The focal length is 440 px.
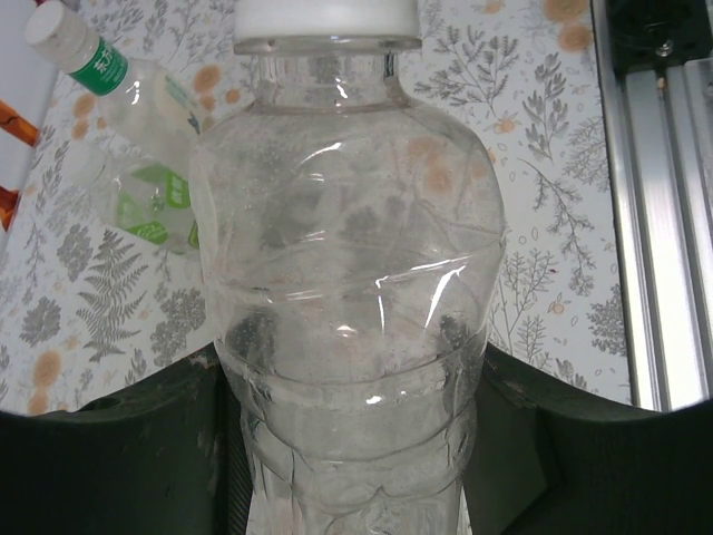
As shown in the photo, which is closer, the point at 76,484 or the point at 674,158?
the point at 76,484

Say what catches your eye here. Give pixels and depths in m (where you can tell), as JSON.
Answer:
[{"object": "metal rail", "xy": [657, 201], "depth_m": 0.338}, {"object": "white cap", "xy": [55, 27], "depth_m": 0.304}, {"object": "bottle", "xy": [347, 256]}]

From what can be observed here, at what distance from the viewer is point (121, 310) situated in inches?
18.77

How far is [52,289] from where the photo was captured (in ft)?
1.704

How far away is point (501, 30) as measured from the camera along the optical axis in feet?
1.393

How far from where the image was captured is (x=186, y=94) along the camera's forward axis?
1.338 ft

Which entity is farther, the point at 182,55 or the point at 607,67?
the point at 182,55

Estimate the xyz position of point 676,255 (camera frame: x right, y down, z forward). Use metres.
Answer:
(0.243, -0.009, 0.324)

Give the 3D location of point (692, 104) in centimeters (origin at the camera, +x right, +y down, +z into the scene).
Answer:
(27.5, -13.3, 35.0)

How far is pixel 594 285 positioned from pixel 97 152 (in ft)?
1.294

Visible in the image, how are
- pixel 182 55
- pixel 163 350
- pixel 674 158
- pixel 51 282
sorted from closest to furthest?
1. pixel 674 158
2. pixel 163 350
3. pixel 51 282
4. pixel 182 55

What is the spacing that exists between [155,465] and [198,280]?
0.408 metres

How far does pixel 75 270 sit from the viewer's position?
51.6 cm

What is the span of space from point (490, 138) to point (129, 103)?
31.6 cm

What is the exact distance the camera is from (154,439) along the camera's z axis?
0.068 metres

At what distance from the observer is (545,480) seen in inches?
2.55

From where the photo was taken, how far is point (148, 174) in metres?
0.371

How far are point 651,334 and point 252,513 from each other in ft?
1.136
